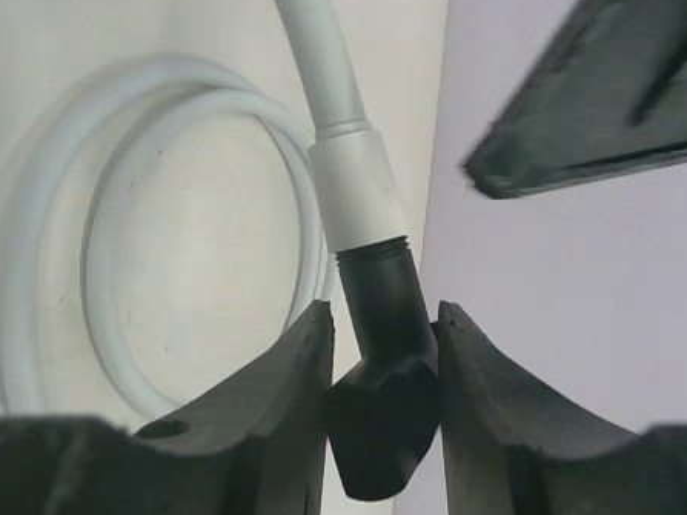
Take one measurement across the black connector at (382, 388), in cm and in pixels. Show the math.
True size ≈ 6.0 cm
Edge pixels: (382, 242), (382, 498)
Size in pixels = 498 - 242 = 256 px
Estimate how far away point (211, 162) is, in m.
0.373
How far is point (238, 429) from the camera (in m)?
0.074
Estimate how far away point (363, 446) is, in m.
0.127
